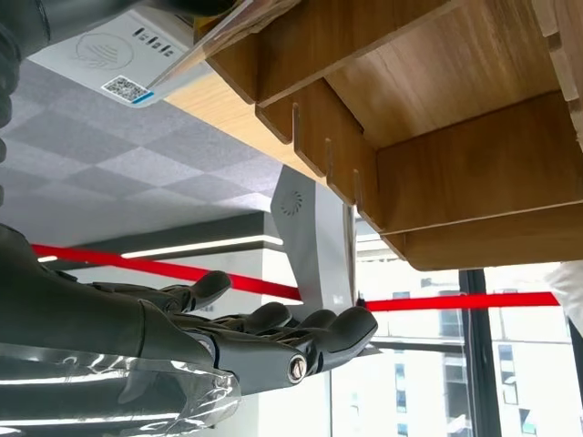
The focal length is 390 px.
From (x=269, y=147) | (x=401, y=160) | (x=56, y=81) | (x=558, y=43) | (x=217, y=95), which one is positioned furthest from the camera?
(x=56, y=81)

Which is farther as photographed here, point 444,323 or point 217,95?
point 444,323

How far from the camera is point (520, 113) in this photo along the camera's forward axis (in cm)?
18.3

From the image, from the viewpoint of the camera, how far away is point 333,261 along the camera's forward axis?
4.606ft

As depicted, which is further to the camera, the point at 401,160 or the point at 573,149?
the point at 401,160

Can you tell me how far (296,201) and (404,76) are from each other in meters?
1.227

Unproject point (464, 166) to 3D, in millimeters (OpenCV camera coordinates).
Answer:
(83, -25, 195)

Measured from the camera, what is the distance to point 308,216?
136.4 centimetres

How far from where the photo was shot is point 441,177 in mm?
202

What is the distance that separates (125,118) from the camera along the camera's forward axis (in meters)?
1.886

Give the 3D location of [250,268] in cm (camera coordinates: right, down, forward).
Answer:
(-38.0, 45.0, 354.5)

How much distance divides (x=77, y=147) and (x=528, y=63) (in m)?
2.471

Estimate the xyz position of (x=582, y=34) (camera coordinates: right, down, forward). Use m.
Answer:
(0.108, -0.069, 0.153)

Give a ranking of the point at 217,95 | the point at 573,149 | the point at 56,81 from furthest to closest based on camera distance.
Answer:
the point at 56,81 > the point at 217,95 > the point at 573,149

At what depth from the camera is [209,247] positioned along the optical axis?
3877mm

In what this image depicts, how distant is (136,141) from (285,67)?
7.177 feet

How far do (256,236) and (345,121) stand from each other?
3.386 meters

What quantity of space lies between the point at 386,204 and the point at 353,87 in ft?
0.211

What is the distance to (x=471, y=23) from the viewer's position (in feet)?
0.523

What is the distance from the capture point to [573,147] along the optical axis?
0.548ft

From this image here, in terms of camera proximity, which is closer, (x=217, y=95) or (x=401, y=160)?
(x=401, y=160)

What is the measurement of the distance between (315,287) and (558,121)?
115.3cm

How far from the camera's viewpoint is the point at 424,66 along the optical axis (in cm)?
18.0
